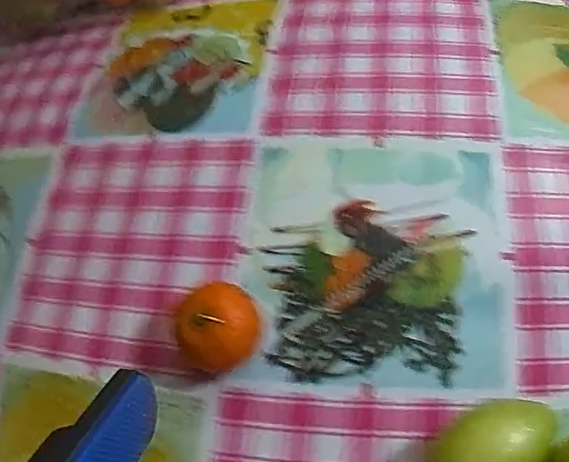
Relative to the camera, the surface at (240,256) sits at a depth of 22.8 cm.
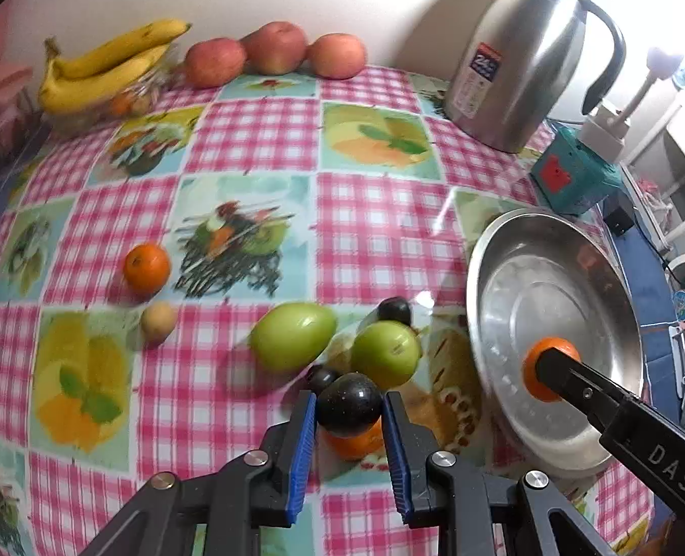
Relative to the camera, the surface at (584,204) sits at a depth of 27.7 cm.
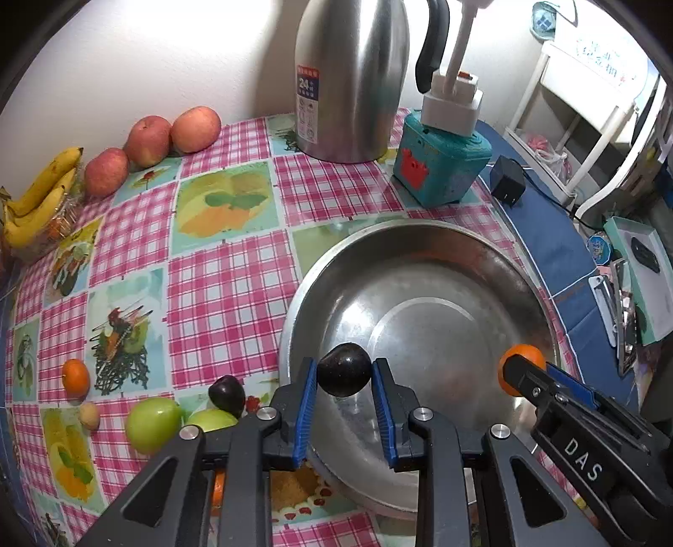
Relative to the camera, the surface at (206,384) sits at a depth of 16.7 cm.
